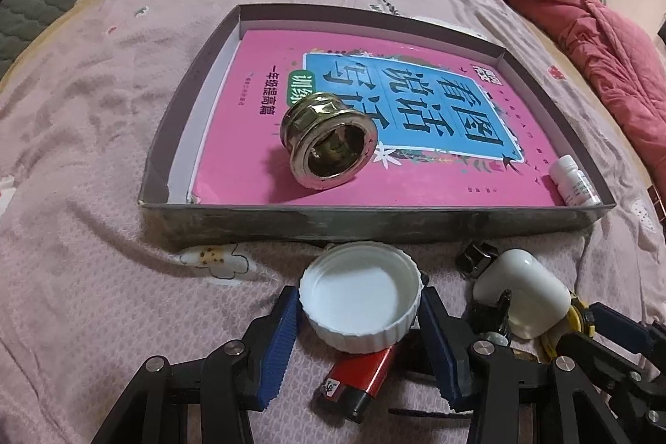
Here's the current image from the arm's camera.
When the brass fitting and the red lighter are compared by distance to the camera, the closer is the red lighter.
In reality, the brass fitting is 4.6 cm wide.
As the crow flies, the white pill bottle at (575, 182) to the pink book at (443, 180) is 11.2 cm.
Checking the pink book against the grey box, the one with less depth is the grey box.
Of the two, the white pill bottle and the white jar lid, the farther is the white pill bottle.
